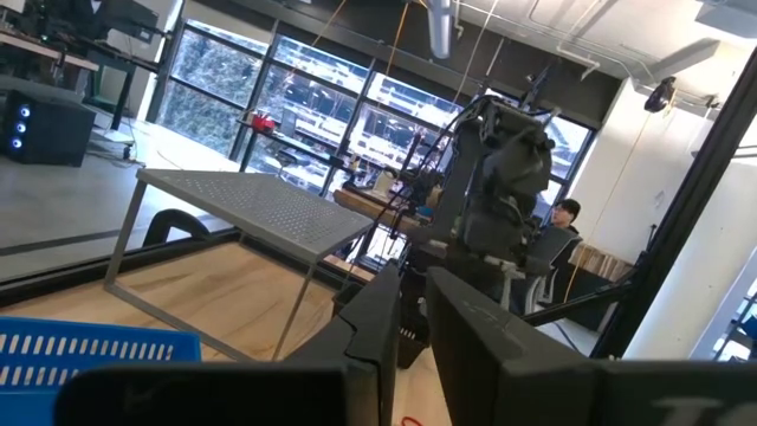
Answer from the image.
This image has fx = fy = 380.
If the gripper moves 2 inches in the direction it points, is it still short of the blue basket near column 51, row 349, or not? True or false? true
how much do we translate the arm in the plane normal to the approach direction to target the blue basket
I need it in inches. 10.5 inches left, then 5.6 inches down
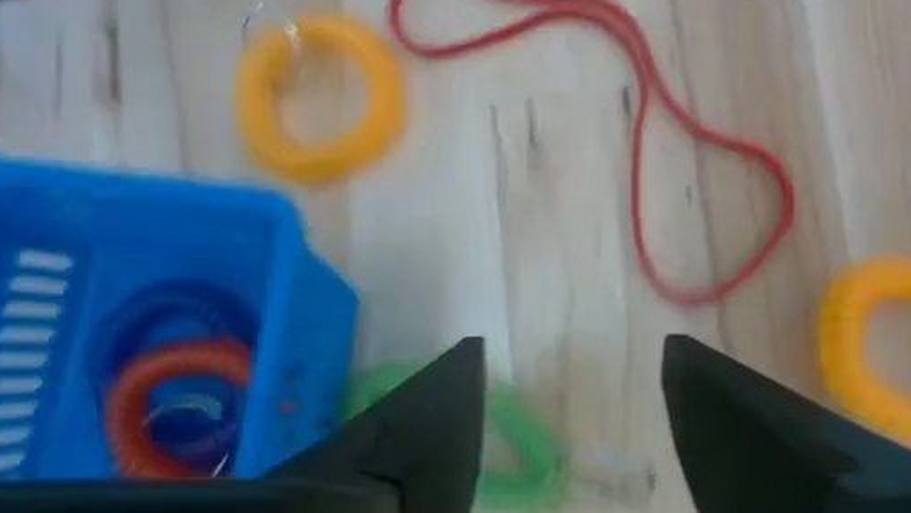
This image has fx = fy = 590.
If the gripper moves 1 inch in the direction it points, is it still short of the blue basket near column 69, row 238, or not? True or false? true
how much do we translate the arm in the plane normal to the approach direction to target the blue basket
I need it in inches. 5.5 inches left, then 0.2 inches up
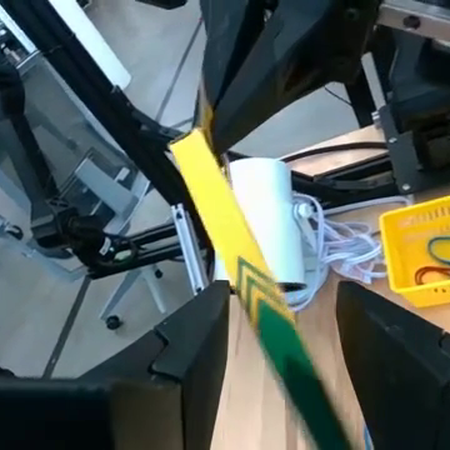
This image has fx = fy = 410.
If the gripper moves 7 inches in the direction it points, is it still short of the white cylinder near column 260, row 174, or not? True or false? true
